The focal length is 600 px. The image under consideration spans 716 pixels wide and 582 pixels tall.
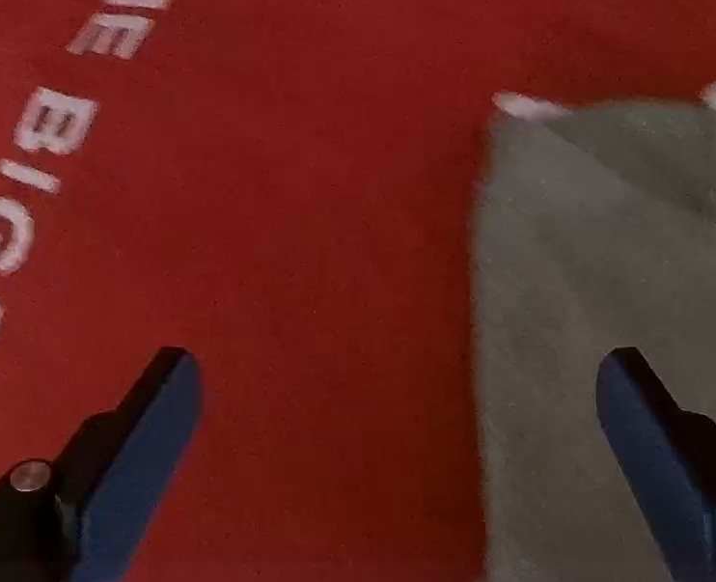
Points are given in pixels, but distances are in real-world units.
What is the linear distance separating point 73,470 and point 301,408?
10.2 cm

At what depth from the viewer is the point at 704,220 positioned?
0.609 ft

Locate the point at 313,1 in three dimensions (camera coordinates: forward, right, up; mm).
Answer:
(221, -20, 117)

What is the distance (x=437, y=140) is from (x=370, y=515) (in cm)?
13.0

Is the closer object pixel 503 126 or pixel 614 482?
pixel 614 482

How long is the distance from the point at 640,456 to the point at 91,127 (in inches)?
8.49

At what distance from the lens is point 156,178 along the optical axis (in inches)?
8.03

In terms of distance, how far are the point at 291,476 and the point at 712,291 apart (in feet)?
0.493

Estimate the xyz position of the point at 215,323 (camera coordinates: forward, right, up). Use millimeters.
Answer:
(188, -46, -11)

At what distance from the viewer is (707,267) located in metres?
0.181

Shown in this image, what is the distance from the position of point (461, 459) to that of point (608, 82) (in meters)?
0.152

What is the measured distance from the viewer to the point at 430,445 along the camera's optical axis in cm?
17.7

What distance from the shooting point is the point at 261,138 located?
0.208 meters

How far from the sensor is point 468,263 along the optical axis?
193mm

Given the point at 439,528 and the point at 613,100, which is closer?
the point at 439,528

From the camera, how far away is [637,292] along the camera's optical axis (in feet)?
0.586

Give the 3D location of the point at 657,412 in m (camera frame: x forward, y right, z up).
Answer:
(0.091, 0.050, -0.022)

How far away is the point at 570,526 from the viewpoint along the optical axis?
15.6 cm

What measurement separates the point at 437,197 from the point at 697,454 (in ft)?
0.451

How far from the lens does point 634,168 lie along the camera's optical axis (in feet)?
0.630

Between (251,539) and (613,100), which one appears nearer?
(251,539)
